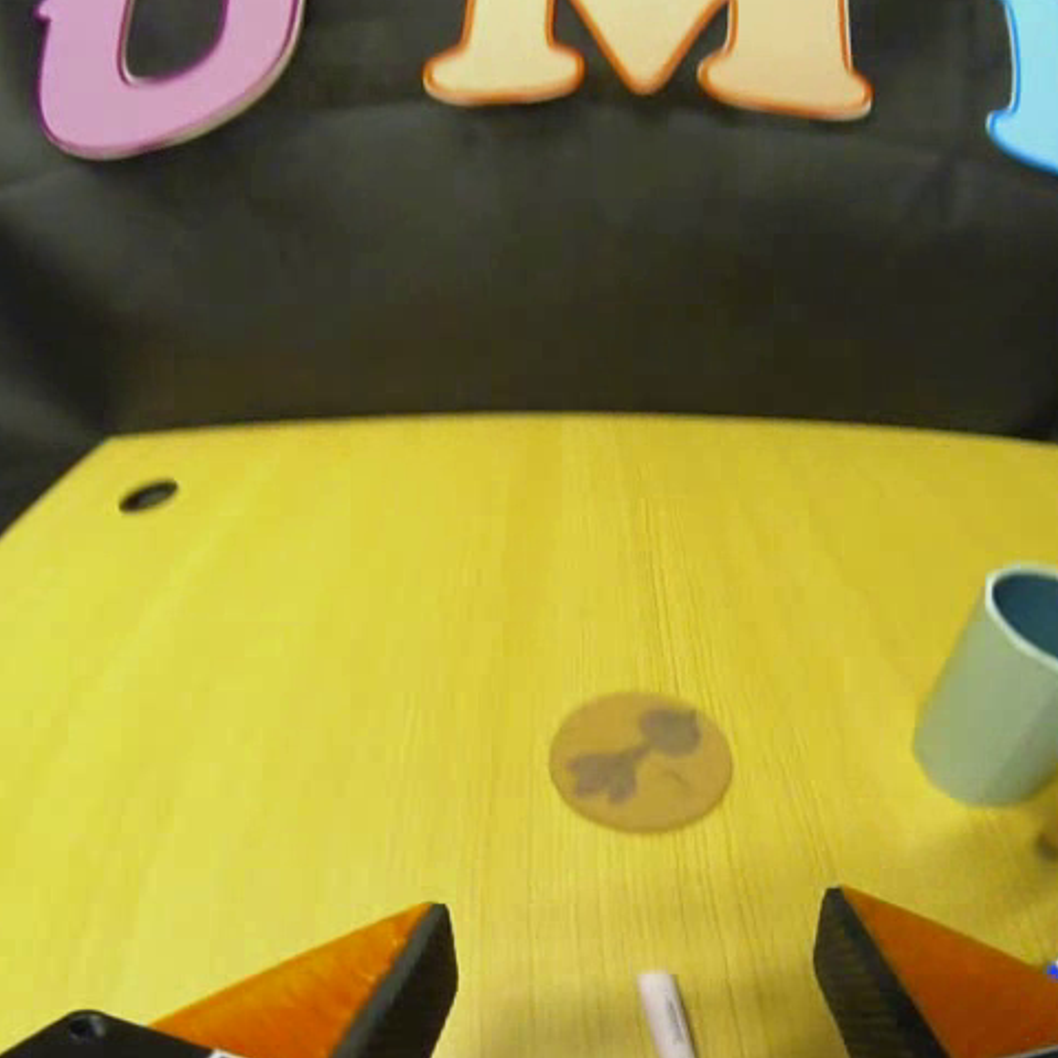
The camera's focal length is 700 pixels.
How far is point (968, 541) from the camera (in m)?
0.500
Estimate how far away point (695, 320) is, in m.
0.562
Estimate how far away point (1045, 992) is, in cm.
8.6
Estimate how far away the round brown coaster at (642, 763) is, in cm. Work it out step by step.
Real size ≈ 8.5 cm
Opposite edges: (552, 763), (732, 763)
Size in the image = 732 - 552 = 180 px
Depth = focal length · real size / size in the image = 700 · 8.5 / 180 = 33.1 cm
